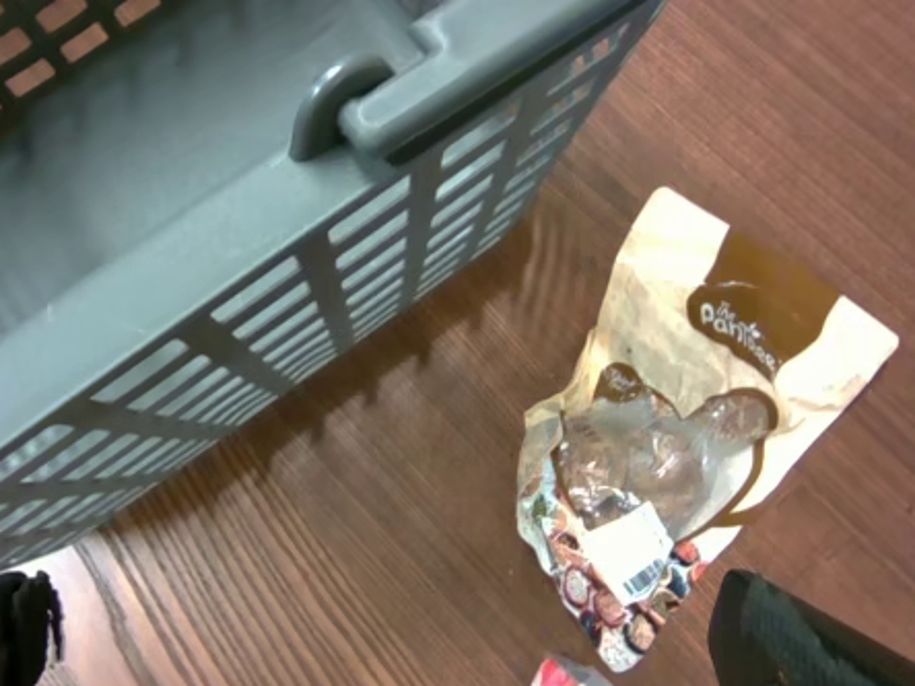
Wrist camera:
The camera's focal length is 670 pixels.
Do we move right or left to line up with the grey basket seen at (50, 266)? Left, that's it.
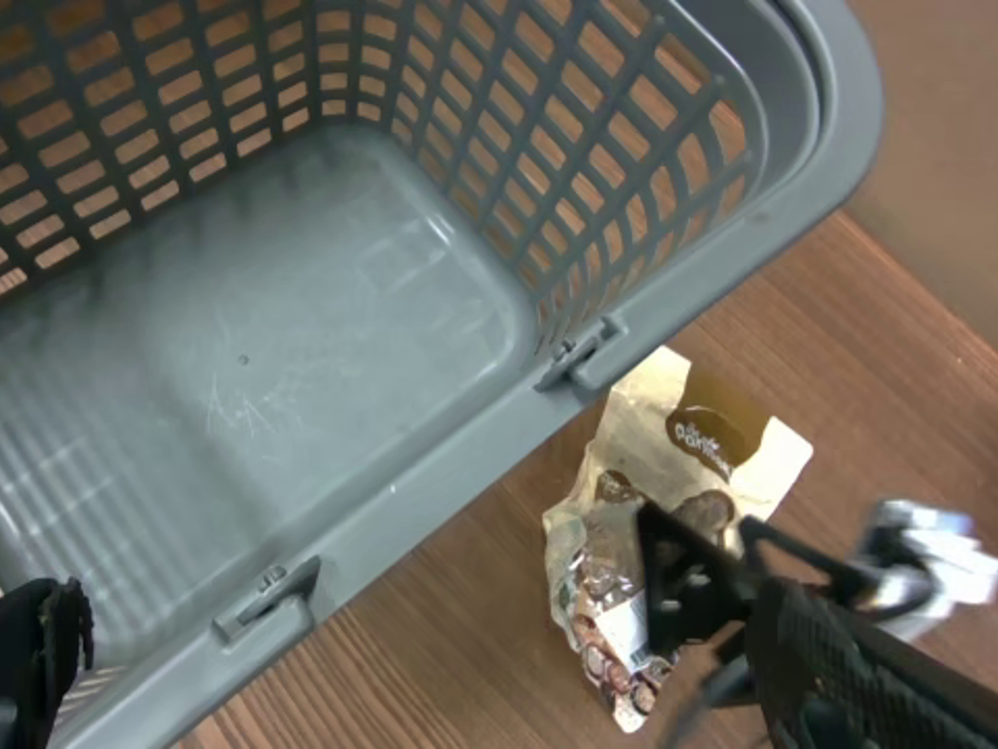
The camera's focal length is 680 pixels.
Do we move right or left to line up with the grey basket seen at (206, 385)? Left, that's it.
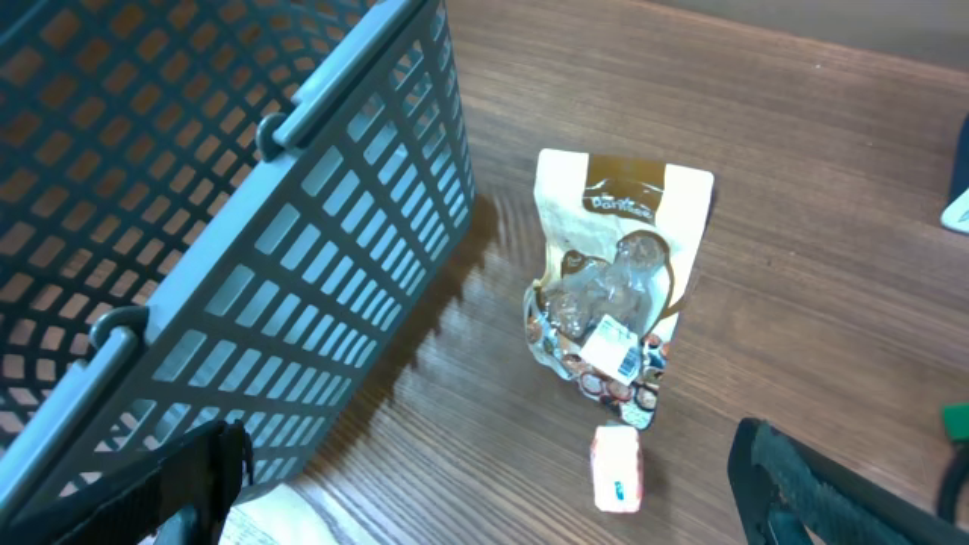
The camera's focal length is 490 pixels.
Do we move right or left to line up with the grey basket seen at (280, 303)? Left, that's it.
